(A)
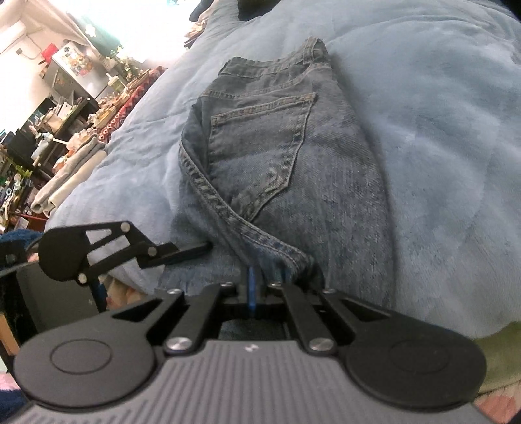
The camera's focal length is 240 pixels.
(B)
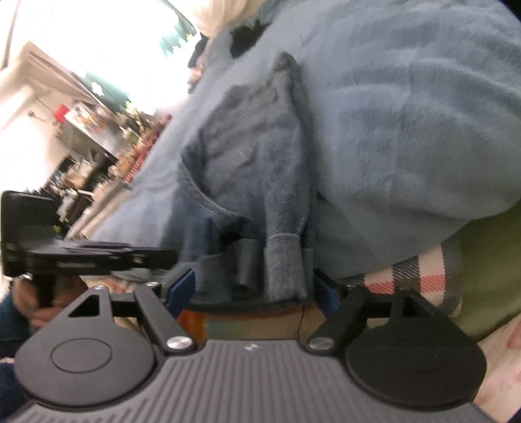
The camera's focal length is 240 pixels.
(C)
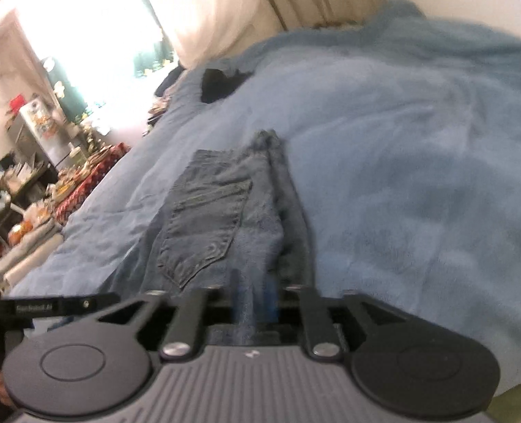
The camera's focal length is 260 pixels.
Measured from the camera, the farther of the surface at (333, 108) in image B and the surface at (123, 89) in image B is the surface at (123, 89) in image B.
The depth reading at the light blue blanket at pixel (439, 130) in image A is 0.13 meters.
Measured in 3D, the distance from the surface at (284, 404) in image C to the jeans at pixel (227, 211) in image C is 0.24 meters.
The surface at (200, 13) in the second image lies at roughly 1.41 meters from the camera.
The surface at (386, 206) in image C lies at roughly 0.17 meters from the camera.
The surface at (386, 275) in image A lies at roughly 0.12 meters from the camera.
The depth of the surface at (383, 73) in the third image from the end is 0.18 meters.
